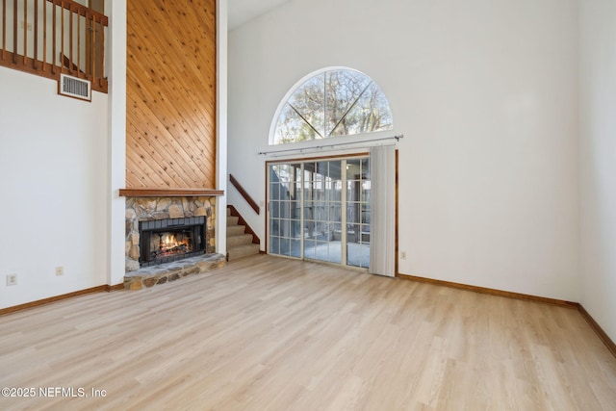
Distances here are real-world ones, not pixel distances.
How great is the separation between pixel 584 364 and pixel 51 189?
540 centimetres

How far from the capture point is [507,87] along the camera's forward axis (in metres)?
3.52

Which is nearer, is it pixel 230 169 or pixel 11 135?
pixel 11 135

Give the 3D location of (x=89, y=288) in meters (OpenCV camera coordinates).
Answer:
(-2.80, 1.06, 3.52)

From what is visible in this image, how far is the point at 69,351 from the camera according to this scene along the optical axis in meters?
2.22

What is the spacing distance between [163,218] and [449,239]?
169 inches

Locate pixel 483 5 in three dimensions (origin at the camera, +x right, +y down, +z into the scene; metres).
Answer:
(2.33, -2.66, 3.65)

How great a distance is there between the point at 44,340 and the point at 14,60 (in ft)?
9.45

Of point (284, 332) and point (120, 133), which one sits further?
point (120, 133)

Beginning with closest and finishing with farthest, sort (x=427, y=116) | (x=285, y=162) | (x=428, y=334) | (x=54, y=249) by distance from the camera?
(x=428, y=334) < (x=54, y=249) < (x=427, y=116) < (x=285, y=162)

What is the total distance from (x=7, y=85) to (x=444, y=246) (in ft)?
18.3

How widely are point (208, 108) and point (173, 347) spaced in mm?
3926

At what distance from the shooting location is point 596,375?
6.53ft

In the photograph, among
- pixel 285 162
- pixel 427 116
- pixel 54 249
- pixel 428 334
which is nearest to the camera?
pixel 428 334

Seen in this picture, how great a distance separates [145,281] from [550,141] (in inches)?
215

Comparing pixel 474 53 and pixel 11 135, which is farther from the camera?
pixel 474 53

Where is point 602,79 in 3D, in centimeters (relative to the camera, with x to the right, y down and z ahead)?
(278, -119, 260)

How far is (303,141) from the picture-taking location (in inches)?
211

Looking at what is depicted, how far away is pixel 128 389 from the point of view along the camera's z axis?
1796 millimetres

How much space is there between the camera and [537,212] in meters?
3.38

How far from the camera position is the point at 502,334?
259 centimetres

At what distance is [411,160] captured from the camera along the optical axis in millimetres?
4207

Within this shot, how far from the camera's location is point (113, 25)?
3561mm
